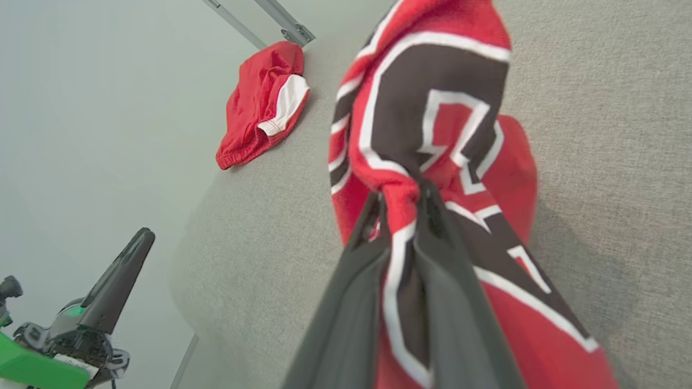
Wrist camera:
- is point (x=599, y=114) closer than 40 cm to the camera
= yes
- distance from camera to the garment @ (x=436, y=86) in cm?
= 8.2
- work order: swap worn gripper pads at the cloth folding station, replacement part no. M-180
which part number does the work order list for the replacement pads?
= the replacement part number is M-180.
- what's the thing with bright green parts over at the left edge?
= it looks like part of another robot arm with a dark gripper.
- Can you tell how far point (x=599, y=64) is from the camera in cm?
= 25.8
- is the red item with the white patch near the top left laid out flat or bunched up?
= it's bunched up in a loose, crumpled heap.
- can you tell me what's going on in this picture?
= a gripper is pinching a red, black and white piece of cloth over a grey surface, with another red cloth item lying further back and some robot hardware at the left.
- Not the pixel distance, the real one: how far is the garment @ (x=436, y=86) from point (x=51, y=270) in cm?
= 102.2
